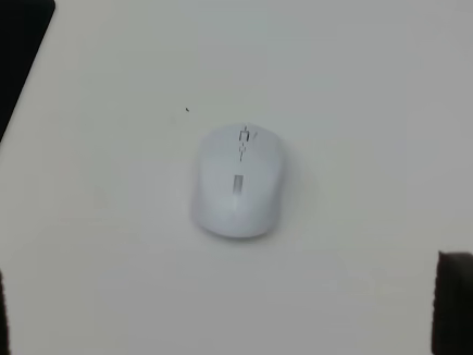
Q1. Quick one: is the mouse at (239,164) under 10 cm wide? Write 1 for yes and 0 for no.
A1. 1

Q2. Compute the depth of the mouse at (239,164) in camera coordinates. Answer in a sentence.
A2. From where the picture was taken, the mouse at (239,164) is about 41.9 cm away.

